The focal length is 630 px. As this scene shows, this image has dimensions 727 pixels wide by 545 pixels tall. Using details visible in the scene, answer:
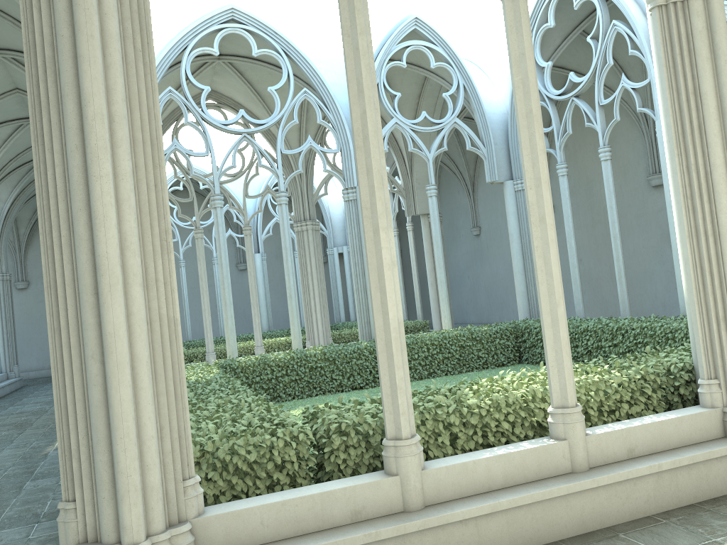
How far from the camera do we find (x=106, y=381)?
3360mm

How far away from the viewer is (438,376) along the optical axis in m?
12.3

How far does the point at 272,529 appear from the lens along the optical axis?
146 inches

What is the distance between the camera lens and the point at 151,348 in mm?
3514

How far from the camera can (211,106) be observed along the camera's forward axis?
1694 centimetres

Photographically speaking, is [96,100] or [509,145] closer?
[96,100]

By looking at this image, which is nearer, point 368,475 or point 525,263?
point 368,475

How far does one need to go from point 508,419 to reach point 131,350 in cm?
279

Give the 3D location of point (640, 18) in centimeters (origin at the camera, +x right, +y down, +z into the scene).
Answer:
(466, -427, 1057)

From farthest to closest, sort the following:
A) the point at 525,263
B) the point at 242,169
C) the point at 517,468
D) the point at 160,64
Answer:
the point at 242,169
the point at 525,263
the point at 160,64
the point at 517,468

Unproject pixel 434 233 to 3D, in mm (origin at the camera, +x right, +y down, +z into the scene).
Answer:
(1550, -856, 13675)

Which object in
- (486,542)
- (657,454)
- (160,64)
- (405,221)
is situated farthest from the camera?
(405,221)

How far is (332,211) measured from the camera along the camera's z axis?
2698 centimetres

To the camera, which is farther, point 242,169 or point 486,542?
point 242,169

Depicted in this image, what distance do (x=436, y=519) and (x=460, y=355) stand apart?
8.86 m

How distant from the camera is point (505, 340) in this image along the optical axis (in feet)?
41.9

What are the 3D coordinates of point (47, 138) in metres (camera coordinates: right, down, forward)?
(-1.75, -0.74, 3.48)

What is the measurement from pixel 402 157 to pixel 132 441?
52.5 feet

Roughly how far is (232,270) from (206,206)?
3.22 meters

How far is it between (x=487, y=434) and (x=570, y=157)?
627 inches

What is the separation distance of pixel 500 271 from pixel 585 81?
11.9 meters

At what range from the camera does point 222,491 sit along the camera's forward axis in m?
4.07

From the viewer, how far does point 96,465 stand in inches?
132
